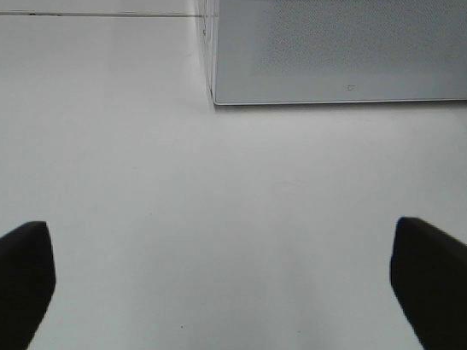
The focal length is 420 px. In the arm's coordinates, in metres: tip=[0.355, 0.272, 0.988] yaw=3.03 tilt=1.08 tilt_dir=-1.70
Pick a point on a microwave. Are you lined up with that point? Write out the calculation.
Microwave: pixel (300, 27)
Where the gripper would land, going straight down: below the image
Offset right in the image ≈ 0.089 m
Offset up in the image ≈ 0.335 m
Image right, in the arm's axes = (cos(yaw), sin(yaw)) = (cos(3.03), sin(3.03)) = (-0.994, 0.111)
Image up, in the arm's axes = (-sin(yaw), cos(yaw)) = (-0.111, -0.994)
Move = offset right × image right + offset up × image up = 0.089 × (-0.994, 0.111) + 0.335 × (-0.111, -0.994) = (-0.126, -0.323) m
Goal = tip + move = (0.355, 0.272) + (-0.126, -0.323) = (0.229, -0.051) m
Distance to move = √((-0.126)² + (-0.323)²) = 0.347 m
Lined up (within 0.02 m)? 0.347 ≥ 0.02, so no
